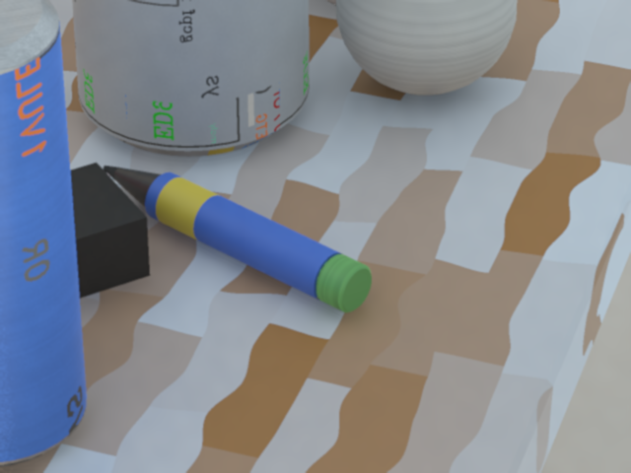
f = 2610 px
Prompt: Tell me which of pixel (31, 41) and the marker at (248, 236) sits nearer to the lens.
Response: pixel (31, 41)

Prompt: Estimate depth: pixel (80, 207). (in centimetres)
Response: 80.3cm

Prompt: Find the depth of pixel (88, 221). (in centimetres)
Response: 79.7cm

